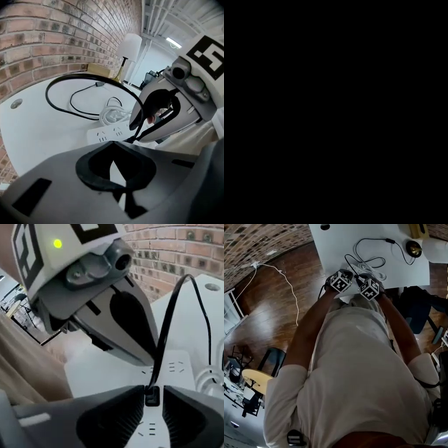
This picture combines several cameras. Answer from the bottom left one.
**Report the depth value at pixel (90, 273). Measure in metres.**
0.096 metres.

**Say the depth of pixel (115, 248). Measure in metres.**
0.089 metres.

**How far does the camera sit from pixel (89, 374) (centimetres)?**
23.3 centimetres.

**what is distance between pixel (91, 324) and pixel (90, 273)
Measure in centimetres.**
4.8 centimetres.

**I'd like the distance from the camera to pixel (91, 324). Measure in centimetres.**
11.1 centimetres.

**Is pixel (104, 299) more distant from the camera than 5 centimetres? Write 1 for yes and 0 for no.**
1

